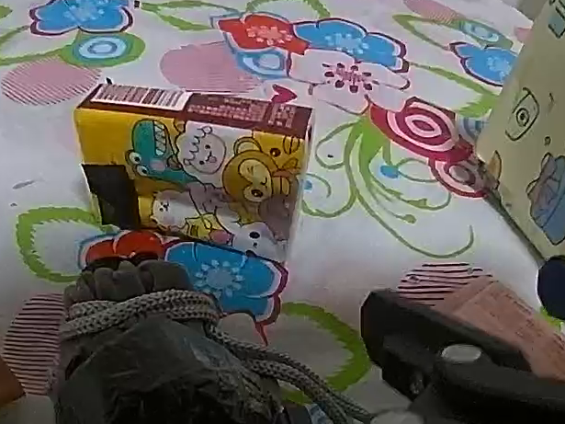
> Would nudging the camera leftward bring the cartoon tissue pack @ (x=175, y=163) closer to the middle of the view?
yes
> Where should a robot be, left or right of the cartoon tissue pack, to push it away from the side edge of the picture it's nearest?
left
